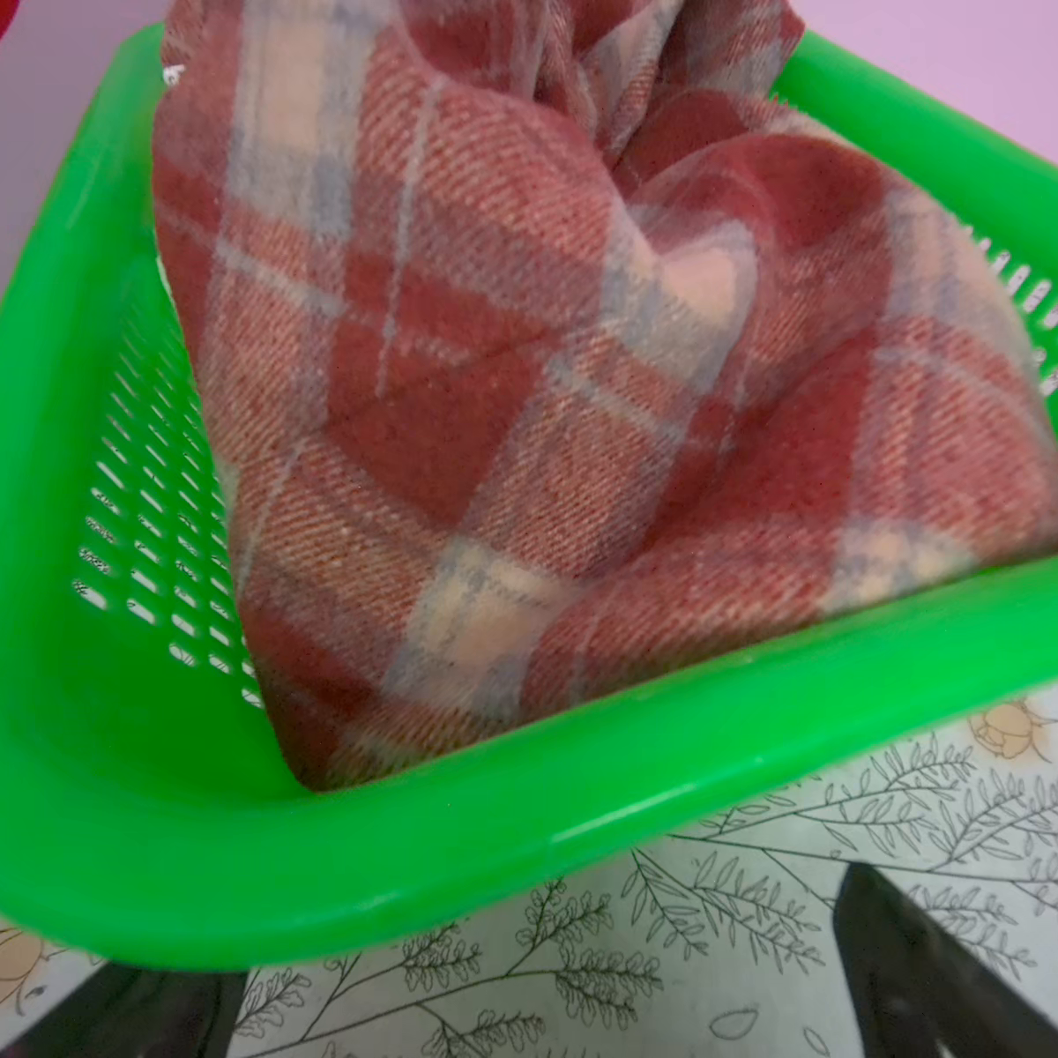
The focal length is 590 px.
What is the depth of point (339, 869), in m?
0.07
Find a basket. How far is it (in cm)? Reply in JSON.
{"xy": [92, 784], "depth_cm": 7.5}
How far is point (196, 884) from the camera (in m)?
0.07
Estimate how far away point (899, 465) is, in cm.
10.5
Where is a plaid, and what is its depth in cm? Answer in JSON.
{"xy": [614, 376], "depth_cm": 11.9}
